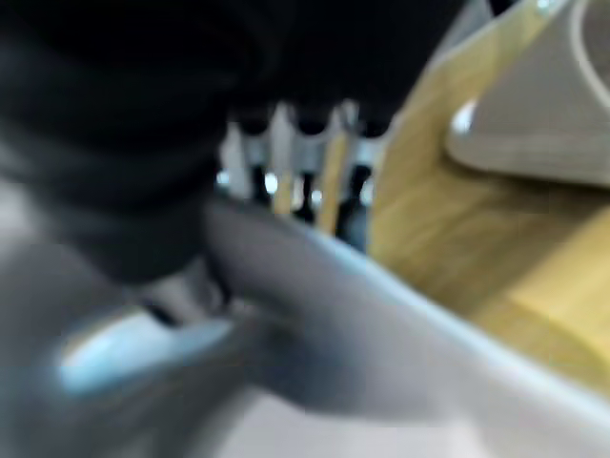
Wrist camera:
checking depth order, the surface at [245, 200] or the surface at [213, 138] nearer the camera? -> The surface at [213, 138].
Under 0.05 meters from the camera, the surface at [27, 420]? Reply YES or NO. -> NO.
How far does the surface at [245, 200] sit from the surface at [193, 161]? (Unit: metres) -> About 0.030 meters.
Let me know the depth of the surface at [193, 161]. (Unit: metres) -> About 0.067 meters.
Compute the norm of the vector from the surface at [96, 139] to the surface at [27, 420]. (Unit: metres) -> About 0.117 meters.
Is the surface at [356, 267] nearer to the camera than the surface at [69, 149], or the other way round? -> The surface at [69, 149].
